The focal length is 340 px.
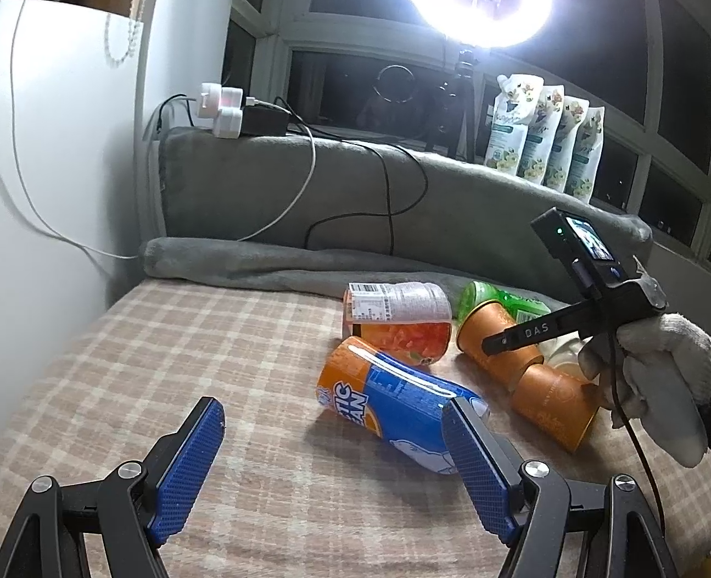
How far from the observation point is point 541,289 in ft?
1.629

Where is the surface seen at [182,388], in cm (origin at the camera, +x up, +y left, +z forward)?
(-8.7, 15.5, 26.5)

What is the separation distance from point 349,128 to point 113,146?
0.938 meters

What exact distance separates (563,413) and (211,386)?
321mm

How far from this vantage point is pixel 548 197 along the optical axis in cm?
43.6

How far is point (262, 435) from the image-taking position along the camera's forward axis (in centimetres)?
24.0

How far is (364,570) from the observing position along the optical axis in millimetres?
154

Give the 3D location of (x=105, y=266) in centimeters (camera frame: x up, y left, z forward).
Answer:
(4.0, 36.1, 39.4)

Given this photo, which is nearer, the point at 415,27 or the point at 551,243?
the point at 551,243

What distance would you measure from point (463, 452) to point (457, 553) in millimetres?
149

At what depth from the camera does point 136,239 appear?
46.8cm

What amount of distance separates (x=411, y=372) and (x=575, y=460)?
0.199 meters

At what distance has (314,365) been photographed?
1.076 ft

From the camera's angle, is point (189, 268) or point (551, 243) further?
point (189, 268)

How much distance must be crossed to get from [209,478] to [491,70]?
1.353m

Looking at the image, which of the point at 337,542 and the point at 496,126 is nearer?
the point at 337,542

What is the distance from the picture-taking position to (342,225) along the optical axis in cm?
46.1

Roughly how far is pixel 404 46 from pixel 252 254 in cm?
100.2

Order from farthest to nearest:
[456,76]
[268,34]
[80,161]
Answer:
[268,34] → [456,76] → [80,161]

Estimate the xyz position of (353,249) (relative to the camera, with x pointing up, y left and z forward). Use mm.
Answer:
(56, 2, 475)

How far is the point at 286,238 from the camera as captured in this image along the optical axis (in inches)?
18.59

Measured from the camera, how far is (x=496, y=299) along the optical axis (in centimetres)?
38.9

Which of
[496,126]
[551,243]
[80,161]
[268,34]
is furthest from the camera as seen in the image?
[268,34]
